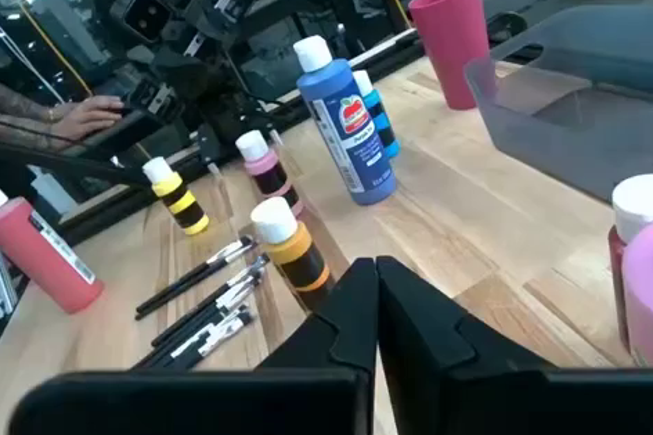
1. Suppose the red cup near (447,7) gets flicked horizontally so it leaves the picture as soon as possible. Does it go left or right?
right
2. Trimming a strip off just one side edge, which side, right or left, would you crop to cut out the red cup near (447,7) but keep the blue bottle near (327,85)?
right
